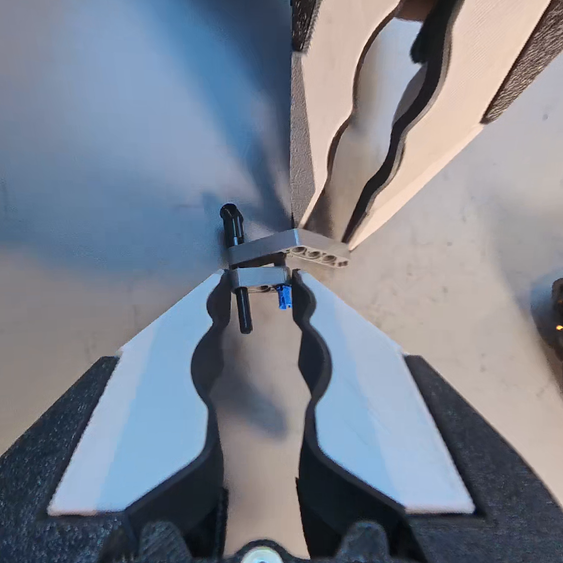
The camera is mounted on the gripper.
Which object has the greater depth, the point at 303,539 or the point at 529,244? The point at 529,244.
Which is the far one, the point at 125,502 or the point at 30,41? The point at 30,41.
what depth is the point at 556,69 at About 26.3 cm.
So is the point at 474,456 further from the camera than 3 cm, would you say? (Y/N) Y.
